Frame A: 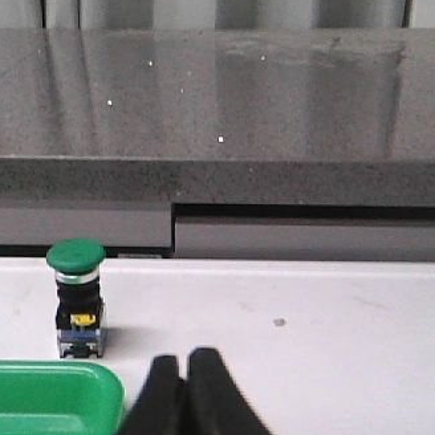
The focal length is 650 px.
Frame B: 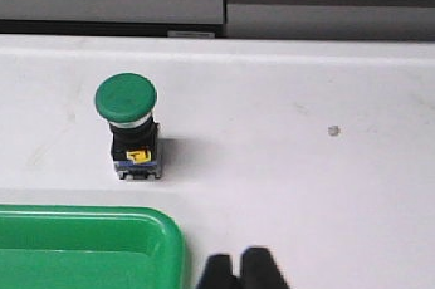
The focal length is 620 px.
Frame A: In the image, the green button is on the left.
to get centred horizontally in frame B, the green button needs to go right.
